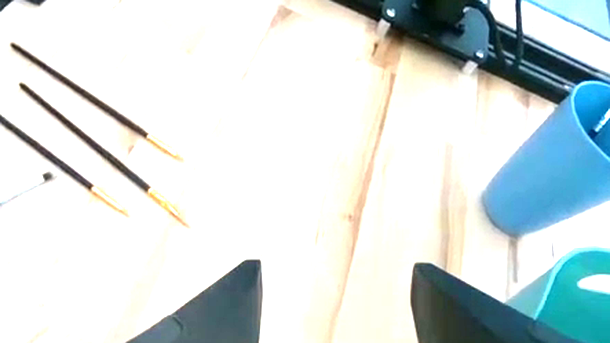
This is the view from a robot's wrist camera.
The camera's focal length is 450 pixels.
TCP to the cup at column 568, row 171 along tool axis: 212 mm
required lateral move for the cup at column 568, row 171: right
